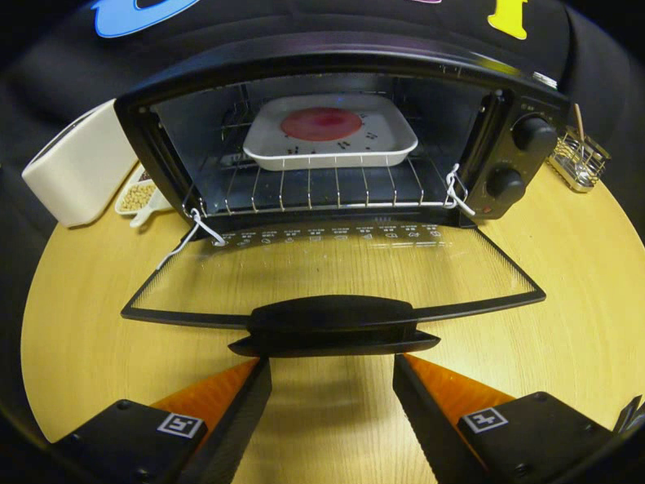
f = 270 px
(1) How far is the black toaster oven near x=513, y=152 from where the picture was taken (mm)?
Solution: Roughly 165 mm
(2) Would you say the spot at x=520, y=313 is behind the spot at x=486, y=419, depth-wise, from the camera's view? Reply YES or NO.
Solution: YES
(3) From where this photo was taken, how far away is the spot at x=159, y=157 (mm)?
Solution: Roughly 174 mm
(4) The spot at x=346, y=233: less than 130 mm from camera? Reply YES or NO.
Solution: NO
